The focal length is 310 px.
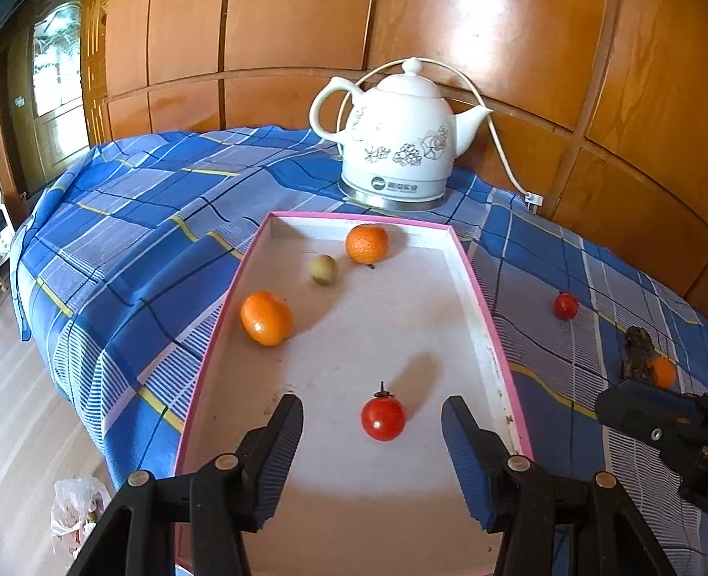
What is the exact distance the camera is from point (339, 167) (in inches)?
18.33

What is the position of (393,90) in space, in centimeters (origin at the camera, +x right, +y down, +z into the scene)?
(4.4, -24.2, 32.5)

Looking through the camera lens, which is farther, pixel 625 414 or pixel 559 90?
pixel 559 90

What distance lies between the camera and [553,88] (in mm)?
349

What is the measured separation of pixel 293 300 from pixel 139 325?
0.420ft

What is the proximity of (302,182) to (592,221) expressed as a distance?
50.1 centimetres

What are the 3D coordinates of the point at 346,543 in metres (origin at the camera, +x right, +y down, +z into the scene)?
(-0.006, 0.130, 0.121)

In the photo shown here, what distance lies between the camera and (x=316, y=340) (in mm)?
223

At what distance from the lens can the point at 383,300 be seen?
0.259m

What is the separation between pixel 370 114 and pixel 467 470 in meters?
0.371

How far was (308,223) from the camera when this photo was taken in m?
0.310

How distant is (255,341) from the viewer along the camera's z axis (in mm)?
203

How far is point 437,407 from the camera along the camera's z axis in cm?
18.7

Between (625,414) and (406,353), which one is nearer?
(625,414)

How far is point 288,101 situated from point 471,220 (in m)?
0.477

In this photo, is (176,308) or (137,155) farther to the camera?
(137,155)

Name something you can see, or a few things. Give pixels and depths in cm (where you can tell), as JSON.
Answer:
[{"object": "white ceramic kettle", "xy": [398, 137], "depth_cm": 33.2}, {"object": "red tomato", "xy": [382, 417], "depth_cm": 15.6}, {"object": "pink-rimmed white tray", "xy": [485, 322], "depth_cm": 21.4}, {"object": "small greenish-brown fruit", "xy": [323, 269], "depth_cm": 26.1}, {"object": "plastic bag", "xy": [77, 513]}]

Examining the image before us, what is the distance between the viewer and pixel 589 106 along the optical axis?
1.093ft
